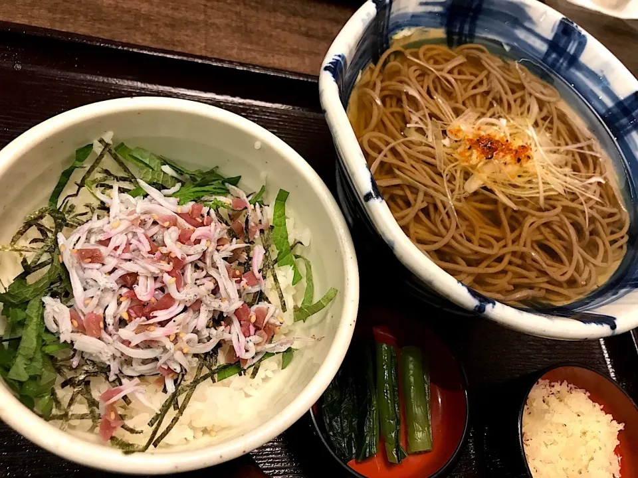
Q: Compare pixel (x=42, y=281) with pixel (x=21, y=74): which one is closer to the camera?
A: pixel (x=42, y=281)
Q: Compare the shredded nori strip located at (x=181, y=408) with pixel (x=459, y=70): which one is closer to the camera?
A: shredded nori strip located at (x=181, y=408)
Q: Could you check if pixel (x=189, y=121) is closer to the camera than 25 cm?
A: No.
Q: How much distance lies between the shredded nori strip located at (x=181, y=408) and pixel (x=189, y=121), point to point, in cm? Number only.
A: 12.5
